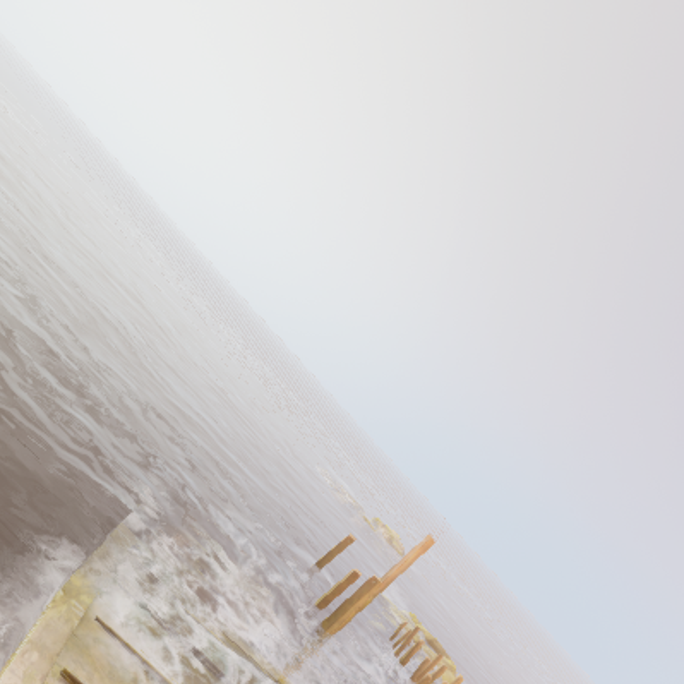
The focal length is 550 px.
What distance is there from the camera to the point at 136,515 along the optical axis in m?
17.1

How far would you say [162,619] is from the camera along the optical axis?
478 inches

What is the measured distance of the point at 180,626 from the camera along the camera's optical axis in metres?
12.5

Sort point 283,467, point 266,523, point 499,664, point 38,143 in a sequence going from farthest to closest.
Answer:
point 38,143, point 499,664, point 283,467, point 266,523

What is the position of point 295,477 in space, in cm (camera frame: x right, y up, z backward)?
(-367, -1140, -4512)

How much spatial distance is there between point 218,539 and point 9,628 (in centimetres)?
1213

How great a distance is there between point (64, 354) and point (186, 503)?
26.2 ft

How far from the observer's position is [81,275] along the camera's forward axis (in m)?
37.6

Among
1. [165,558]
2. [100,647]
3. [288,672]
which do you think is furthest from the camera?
[288,672]

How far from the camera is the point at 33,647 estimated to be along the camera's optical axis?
27.6 ft

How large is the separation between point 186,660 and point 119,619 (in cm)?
187

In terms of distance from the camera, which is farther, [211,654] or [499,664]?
[499,664]

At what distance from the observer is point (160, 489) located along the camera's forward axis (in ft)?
66.2

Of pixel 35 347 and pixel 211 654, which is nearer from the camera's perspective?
pixel 211 654

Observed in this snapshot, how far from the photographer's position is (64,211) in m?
52.8

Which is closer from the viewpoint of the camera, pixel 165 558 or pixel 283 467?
pixel 165 558

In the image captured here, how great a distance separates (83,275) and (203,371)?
43.4ft

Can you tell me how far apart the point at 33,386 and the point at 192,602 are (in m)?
9.17

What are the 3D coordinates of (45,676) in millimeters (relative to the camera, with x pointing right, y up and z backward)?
(-4358, -4985, -8151)

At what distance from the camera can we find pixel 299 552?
1122 inches

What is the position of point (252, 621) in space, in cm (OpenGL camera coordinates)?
(-264, -849, -1626)

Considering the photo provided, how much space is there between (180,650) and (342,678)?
35.6ft

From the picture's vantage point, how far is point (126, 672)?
31.8ft
